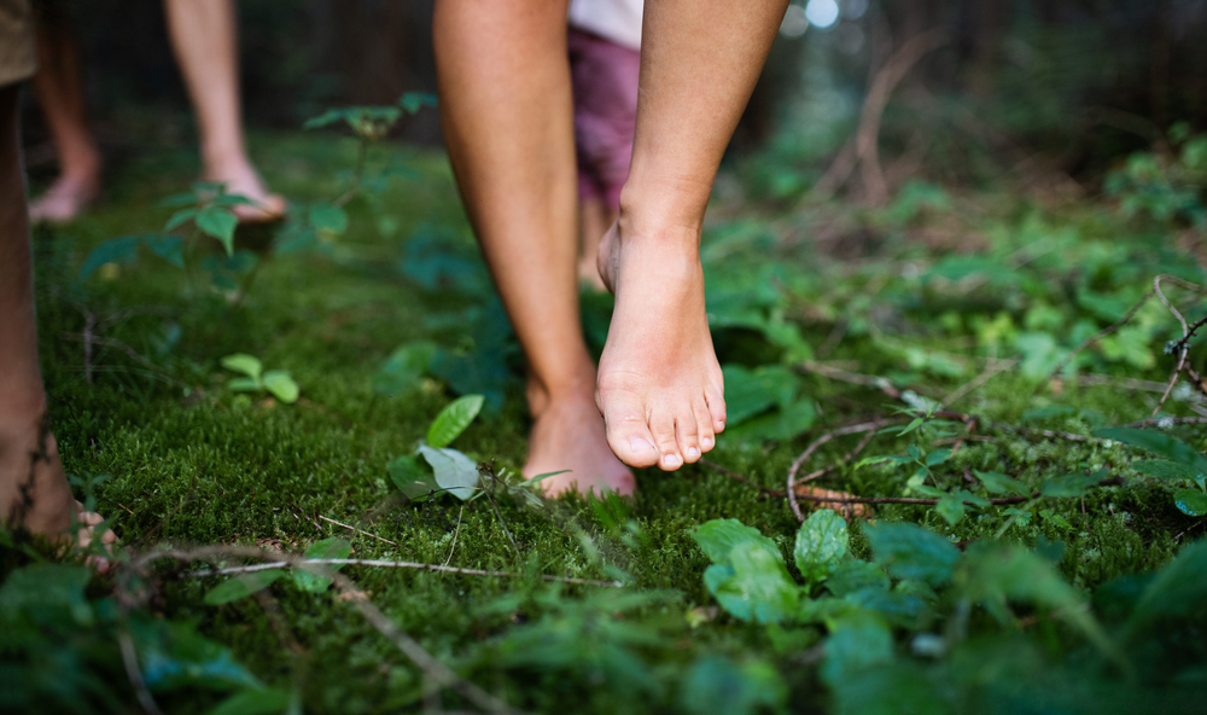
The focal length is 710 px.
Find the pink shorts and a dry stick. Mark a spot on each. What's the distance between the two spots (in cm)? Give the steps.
Pink shorts: pixel (602, 112), depth ≈ 99.4 cm
Dry stick: pixel (388, 565), depth ≈ 45.8 cm
Offset across the image ≈ 49.8 cm
Depth offset = 99.4 - 45.8 = 53.6 cm
Distance = sqrt(offset across the image^2 + depth offset^2) = sqrt(49.8^2 + 53.6^2) = 73.2 cm
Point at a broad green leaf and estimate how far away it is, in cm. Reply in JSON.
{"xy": [753, 585], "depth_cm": 41.7}
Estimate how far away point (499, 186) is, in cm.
58.9
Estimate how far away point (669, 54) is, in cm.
52.8
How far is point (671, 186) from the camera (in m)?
0.544
